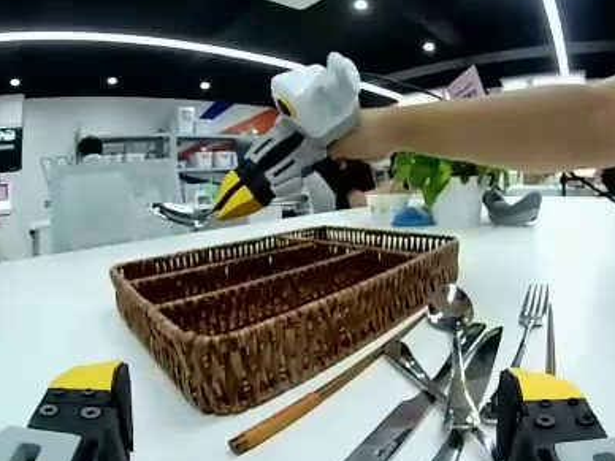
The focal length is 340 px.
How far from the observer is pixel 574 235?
52.4cm

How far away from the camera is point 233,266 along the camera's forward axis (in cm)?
36.1

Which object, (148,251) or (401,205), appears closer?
(148,251)

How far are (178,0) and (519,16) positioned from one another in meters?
3.377

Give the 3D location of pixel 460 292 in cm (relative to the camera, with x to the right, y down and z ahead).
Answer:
(14.4, 6.1, 29.1)

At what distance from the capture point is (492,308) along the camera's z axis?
28.9 cm

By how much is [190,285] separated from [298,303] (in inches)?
4.36

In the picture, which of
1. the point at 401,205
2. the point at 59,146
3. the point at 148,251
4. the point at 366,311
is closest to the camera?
the point at 366,311

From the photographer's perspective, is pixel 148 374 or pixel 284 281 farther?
pixel 284 281

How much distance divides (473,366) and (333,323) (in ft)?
0.337

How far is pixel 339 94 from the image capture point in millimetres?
297

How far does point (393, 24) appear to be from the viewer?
2.965 m

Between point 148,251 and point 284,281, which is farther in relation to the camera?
point 148,251

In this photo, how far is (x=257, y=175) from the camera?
34.7cm

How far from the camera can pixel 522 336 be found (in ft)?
0.732

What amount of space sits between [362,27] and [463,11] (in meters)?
1.109

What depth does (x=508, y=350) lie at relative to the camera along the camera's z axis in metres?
0.209

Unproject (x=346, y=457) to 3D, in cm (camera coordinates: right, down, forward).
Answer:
(1.8, 11.0, 13.4)

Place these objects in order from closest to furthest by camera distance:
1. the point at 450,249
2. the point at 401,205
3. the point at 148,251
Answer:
the point at 450,249 → the point at 148,251 → the point at 401,205

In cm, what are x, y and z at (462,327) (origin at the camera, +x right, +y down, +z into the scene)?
(12.9, 8.4, 25.3)

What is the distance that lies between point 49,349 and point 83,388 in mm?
229

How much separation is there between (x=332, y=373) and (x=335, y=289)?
138mm

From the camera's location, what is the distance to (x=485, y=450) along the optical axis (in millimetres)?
119
